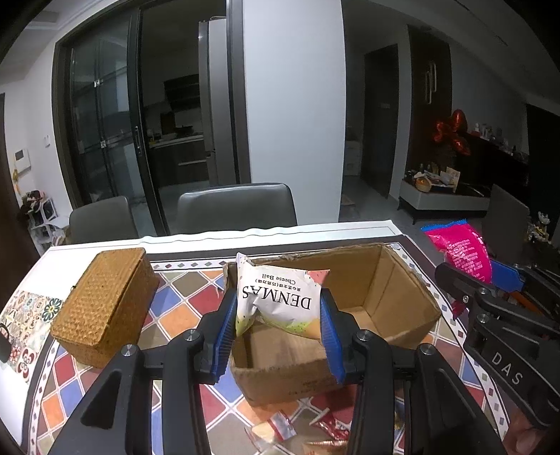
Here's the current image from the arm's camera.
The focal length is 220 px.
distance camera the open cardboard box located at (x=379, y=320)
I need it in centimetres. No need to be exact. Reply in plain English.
The depth is 32 cm.
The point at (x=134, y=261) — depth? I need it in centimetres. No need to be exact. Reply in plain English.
Roughly 36 cm from the viewpoint.
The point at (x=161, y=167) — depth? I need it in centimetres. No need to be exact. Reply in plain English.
I'd say 300 cm.
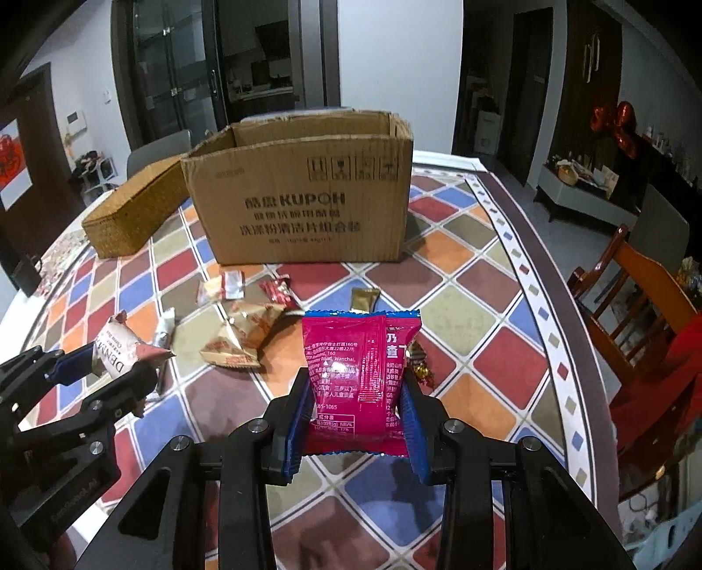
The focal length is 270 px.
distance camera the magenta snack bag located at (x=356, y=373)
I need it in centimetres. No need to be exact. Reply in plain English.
The depth is 10 cm.
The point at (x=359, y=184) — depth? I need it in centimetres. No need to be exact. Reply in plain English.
Roughly 23 cm from the viewpoint.
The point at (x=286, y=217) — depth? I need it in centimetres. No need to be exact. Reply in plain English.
I'd say 26 cm.
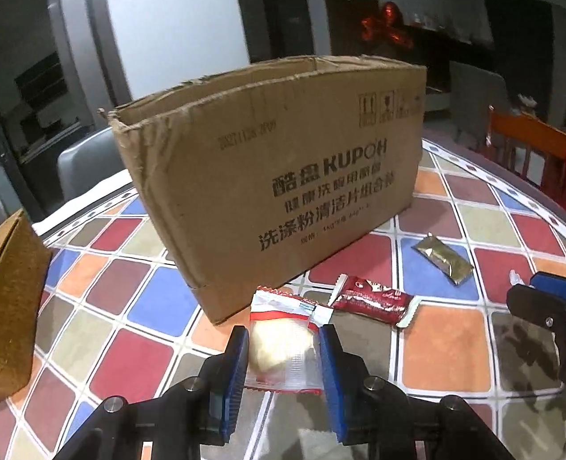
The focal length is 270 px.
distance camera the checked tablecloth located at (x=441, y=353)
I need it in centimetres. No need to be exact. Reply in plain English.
The depth is 15 cm.
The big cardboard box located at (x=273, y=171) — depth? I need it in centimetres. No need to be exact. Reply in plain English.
Roughly 15 cm from the viewpoint.
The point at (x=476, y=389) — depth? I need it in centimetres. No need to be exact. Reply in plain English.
I'd say 12 cm.
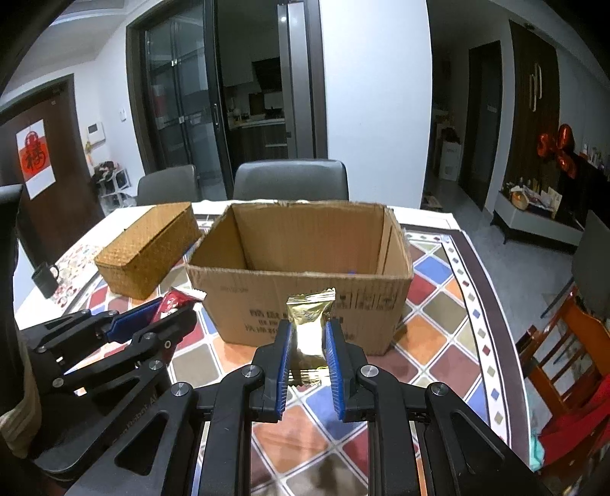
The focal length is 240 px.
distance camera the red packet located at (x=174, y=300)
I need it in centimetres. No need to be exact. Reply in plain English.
The depth is 14 cm.
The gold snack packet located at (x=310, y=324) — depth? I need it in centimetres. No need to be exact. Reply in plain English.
Roughly 12 cm from the viewpoint.
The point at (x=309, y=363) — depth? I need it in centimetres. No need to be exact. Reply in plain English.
I'd say 11 cm.
